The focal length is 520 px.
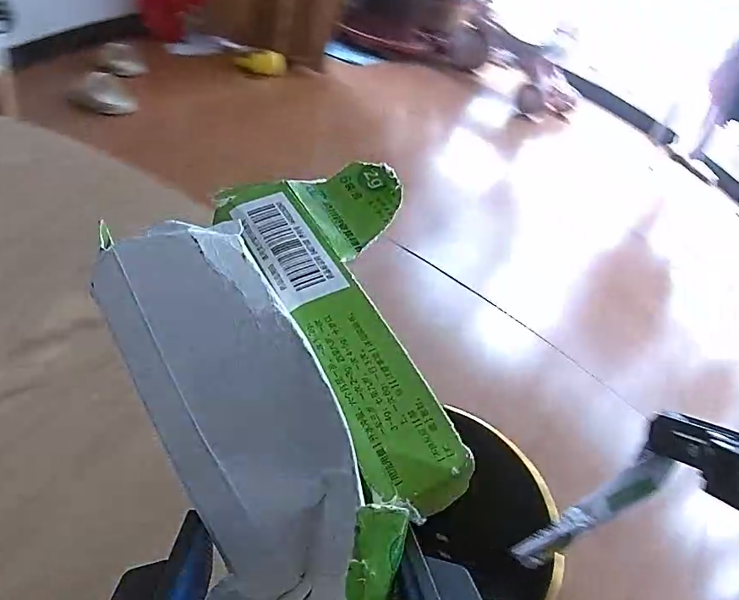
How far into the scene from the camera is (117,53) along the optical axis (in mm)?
1512

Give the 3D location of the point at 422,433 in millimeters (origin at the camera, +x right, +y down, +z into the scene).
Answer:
(11, 27, 105)

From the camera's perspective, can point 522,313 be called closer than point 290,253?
No

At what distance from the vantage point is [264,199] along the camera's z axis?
0.140 m

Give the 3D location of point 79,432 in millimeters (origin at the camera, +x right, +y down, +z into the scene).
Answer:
(-109, 47, 169)

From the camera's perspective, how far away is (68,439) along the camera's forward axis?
165mm

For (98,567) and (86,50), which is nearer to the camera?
(98,567)

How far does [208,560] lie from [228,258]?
0.065 meters

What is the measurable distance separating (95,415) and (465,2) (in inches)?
99.42

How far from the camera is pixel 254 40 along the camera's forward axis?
1761mm

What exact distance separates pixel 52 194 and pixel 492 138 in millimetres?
1643

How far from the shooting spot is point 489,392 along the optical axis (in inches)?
33.37

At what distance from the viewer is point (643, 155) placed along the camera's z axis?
2.276 m

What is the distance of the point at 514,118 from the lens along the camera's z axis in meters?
1.957

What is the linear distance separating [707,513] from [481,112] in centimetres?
155.2

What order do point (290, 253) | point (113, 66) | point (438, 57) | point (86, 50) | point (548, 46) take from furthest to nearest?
point (438, 57)
point (548, 46)
point (86, 50)
point (113, 66)
point (290, 253)

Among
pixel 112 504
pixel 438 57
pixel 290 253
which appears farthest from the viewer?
pixel 438 57

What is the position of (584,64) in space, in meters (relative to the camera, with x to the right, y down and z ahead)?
(1.293, -1.420, 2.661)

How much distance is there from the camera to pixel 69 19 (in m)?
1.543

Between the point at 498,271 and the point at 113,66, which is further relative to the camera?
the point at 113,66

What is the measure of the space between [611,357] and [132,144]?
47.42 inches

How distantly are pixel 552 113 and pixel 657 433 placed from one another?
2.307m

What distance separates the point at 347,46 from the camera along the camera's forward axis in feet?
6.815
